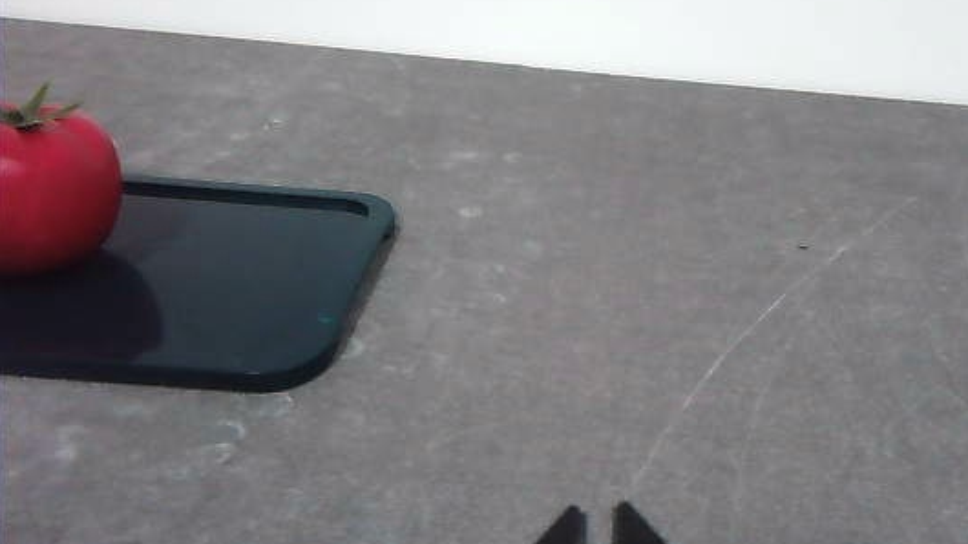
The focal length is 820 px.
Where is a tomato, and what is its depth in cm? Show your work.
Position in the image: (59, 174)
Endpoints: (59, 108), (59, 267)
Span in the image = 267 - 108 = 159 px
Physical span ~ 6.6 cm
Depth = focal length * physical span / span in the image = 820 * 6.6 / 159 = 34.0 cm
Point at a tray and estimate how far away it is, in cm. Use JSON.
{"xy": [221, 283], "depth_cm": 36.8}
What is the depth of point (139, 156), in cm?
47.6
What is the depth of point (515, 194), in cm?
48.4
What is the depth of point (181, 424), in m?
0.298
